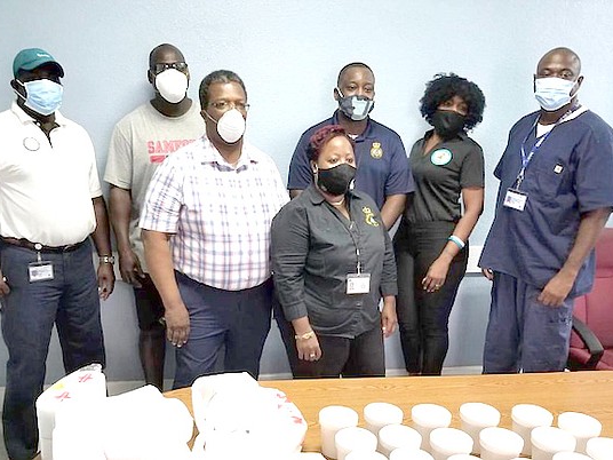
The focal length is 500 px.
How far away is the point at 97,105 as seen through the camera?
238 cm

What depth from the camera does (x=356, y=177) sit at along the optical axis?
224 centimetres

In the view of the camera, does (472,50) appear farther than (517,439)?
Yes

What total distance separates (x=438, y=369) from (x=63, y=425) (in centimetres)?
208

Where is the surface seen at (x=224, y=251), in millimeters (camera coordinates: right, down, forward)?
(-286, 74, 1742)

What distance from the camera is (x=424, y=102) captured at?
2.51 m

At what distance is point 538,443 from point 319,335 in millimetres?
912

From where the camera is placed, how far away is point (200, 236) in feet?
5.75

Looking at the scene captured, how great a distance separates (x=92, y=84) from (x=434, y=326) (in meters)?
2.01

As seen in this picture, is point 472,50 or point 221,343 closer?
point 221,343

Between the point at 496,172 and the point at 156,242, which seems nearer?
the point at 156,242

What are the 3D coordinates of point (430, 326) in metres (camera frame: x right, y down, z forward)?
(0.60, 0.47, 2.48)

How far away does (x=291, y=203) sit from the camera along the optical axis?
1.78 metres

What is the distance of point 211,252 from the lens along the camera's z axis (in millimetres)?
1745

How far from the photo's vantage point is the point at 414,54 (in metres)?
2.57

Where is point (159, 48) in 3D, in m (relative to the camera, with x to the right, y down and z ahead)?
(-0.64, -0.79, 2.17)

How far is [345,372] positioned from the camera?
2.00 m

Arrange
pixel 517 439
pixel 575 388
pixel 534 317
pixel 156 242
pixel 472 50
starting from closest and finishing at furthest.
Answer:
pixel 517 439, pixel 575 388, pixel 156 242, pixel 534 317, pixel 472 50

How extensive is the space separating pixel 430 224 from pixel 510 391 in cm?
113

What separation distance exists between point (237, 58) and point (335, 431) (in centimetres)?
190

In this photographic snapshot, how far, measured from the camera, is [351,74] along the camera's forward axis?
2.24 meters

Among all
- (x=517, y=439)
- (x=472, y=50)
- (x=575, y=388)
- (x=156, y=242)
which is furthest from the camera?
(x=472, y=50)

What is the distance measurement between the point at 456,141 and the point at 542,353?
0.99 meters
